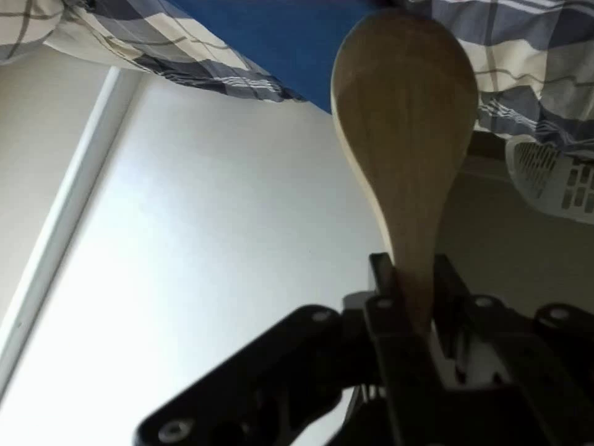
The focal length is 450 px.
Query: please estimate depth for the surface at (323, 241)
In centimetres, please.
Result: Approximately 113 cm.
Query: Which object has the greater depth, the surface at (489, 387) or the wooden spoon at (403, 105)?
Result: The wooden spoon at (403, 105), by depth.
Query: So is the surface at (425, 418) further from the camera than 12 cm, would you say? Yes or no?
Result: No
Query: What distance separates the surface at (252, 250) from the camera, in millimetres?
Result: Close to 1175 mm.
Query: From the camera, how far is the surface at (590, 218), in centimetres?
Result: It's about 128 cm away.
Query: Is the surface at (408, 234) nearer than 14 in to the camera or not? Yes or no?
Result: Yes
